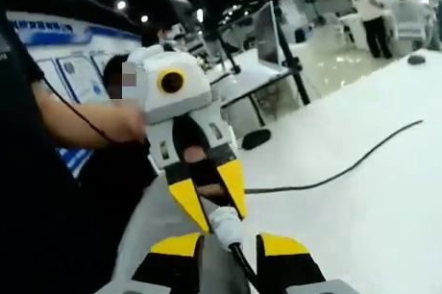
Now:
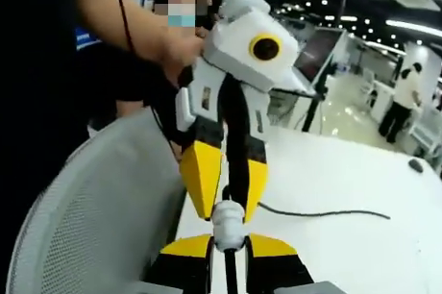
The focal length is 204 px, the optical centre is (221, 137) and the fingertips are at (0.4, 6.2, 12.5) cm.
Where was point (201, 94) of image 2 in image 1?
[160, 151]
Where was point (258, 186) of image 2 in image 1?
[237, 183]
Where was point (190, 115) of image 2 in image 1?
[161, 171]
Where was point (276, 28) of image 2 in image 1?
[167, 61]
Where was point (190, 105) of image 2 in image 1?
[156, 164]
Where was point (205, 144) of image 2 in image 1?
[176, 183]
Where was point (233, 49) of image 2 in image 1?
[154, 101]
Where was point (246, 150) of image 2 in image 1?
[214, 161]
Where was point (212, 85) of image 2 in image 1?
[165, 136]
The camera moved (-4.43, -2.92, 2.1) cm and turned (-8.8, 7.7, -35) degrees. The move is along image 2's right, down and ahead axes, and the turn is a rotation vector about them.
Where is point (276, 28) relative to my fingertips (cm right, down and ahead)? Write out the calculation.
Match in image 1: (167, 61)
Lens distortion: too large to triangulate
Depth by eye: about 13.6 cm
Right of the camera: about 4.2 cm
Down from the camera: about -8.3 cm
Offset = (right, down, depth) - fingertips = (4.2, -8.3, 13.6) - (0.4, 6.2, 12.5) = (3.8, -14.5, 1.1) cm
Between the fingers? no
